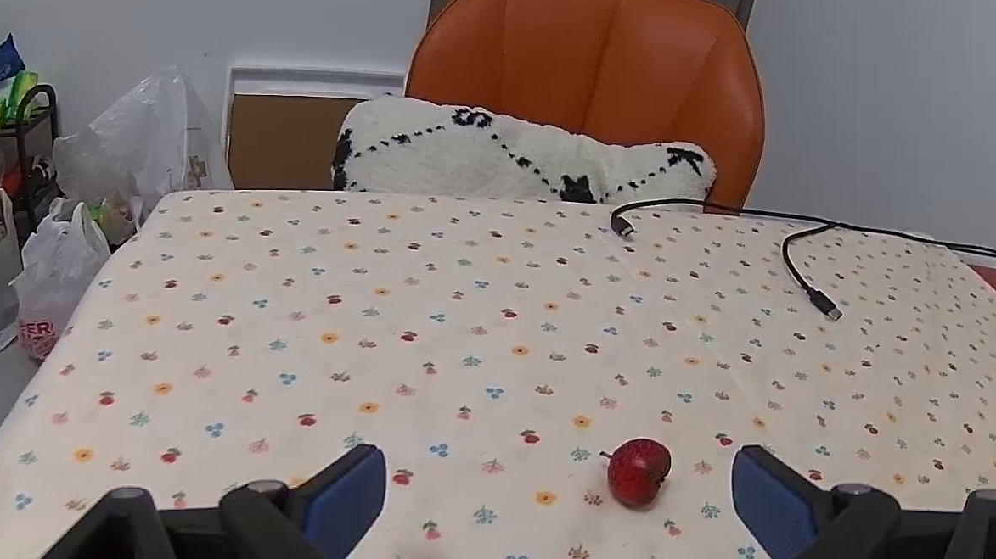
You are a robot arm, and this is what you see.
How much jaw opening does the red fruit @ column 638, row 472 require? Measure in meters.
It's about 0.022 m across.

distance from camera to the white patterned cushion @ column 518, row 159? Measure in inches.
It's about 29.6 in away.

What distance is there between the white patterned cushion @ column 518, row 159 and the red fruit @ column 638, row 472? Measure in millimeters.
Around 585 mm.

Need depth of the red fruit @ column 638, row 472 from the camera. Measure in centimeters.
Close to 22.3 cm.

